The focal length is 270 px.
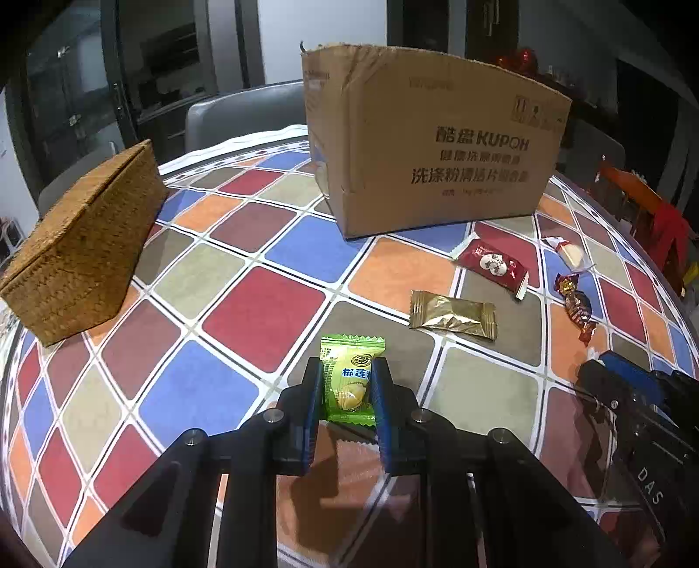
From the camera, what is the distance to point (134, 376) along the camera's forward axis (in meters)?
0.139

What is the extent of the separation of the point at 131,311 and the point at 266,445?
0.201 m

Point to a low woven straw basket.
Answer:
[83, 258]

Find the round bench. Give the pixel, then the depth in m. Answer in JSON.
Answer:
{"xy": [271, 306], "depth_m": 0.177}

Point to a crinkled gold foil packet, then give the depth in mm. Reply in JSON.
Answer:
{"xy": [452, 313], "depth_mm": 157}

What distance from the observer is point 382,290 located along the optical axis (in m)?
0.183

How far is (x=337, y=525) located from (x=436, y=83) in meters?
0.253

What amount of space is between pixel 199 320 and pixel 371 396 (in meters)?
0.134

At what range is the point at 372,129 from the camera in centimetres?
14.5

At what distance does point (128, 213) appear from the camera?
0.666ft

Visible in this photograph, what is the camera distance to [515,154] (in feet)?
0.584

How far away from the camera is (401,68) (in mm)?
114

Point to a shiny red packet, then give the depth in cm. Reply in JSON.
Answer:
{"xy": [492, 264], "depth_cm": 17.7}

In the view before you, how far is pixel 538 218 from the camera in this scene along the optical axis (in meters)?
0.249

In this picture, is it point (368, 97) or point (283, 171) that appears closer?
point (368, 97)

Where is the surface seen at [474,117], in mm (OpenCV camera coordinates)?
(93, -130, 147)

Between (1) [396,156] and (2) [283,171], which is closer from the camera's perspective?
(1) [396,156]

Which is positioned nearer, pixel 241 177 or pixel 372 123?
pixel 372 123

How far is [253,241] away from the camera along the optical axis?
22.4cm

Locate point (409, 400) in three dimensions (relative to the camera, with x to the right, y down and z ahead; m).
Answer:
(0.022, 0.036, 0.087)

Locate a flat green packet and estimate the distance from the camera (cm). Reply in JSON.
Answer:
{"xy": [350, 376], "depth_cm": 11.1}

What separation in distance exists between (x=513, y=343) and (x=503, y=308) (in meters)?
0.029
